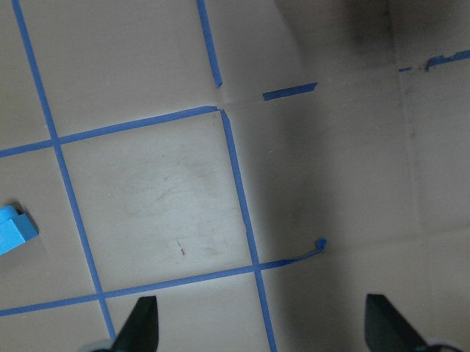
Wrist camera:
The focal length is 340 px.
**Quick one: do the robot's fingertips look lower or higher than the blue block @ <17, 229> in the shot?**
lower

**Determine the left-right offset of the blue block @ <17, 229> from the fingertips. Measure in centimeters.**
31.5 centimeters to the left

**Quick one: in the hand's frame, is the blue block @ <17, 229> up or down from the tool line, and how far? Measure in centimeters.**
4.7 centimeters down

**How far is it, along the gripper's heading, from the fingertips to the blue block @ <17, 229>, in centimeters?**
29.7 centimeters

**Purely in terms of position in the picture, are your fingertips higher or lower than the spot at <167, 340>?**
higher

